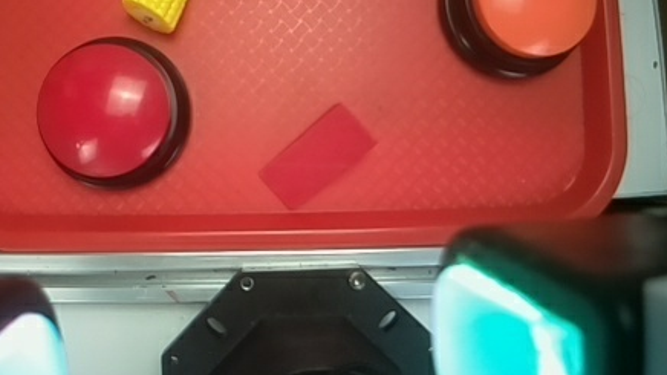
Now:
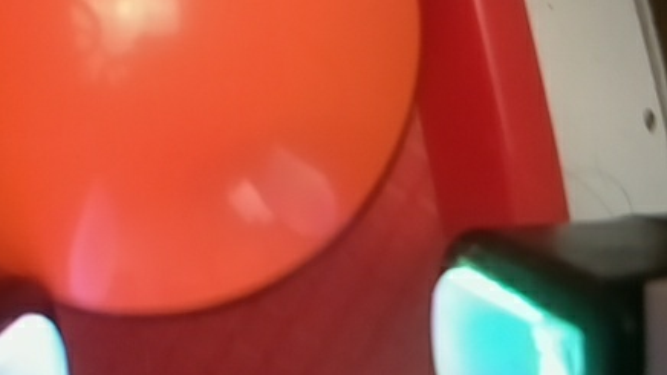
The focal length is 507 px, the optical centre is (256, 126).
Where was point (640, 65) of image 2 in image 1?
[654, 45]
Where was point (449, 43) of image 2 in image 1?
[593, 20]
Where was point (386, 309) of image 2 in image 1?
[560, 101]
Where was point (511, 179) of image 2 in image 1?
[607, 60]
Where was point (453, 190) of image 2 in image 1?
[587, 66]
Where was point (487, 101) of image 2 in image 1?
[603, 37]
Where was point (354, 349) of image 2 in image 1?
[548, 111]
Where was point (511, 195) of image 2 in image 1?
[606, 64]
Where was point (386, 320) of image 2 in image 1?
[559, 105]
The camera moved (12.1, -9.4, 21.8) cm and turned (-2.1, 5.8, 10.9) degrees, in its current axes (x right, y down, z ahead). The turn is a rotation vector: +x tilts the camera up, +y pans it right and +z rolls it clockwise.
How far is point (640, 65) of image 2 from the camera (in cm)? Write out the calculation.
In image 1: (654, 45)
Lens distortion: too large to triangulate
Depth ≈ 10.8 cm
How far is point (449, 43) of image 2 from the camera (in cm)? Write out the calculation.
In image 1: (593, 20)
Lens distortion: too large to triangulate
Depth ≈ 8.9 cm
